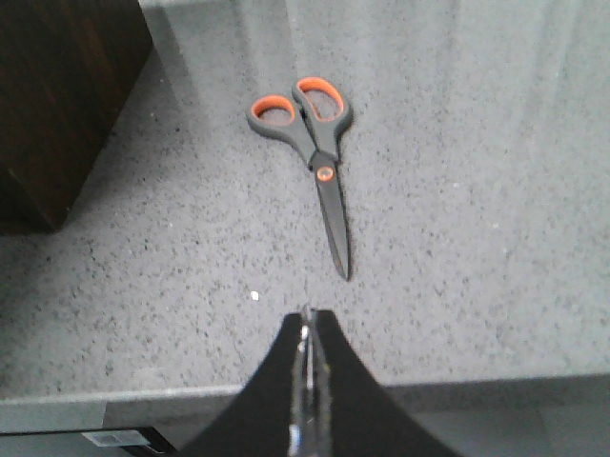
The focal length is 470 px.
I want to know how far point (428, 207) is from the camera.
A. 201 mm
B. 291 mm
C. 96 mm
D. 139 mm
B
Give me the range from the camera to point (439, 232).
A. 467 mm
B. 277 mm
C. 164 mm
B
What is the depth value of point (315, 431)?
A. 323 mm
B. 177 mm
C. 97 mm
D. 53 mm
C
